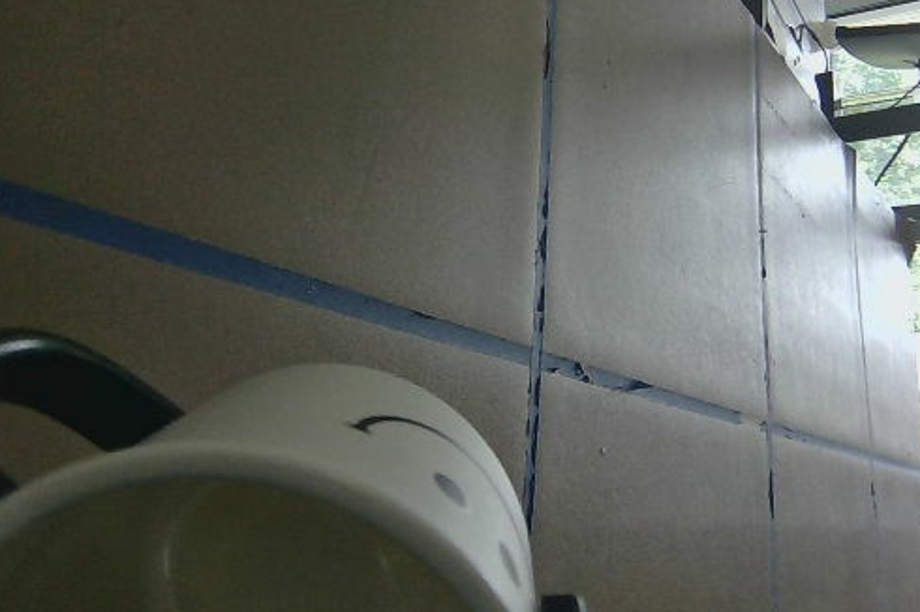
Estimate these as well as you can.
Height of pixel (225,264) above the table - 0 mm
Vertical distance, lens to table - 237 mm
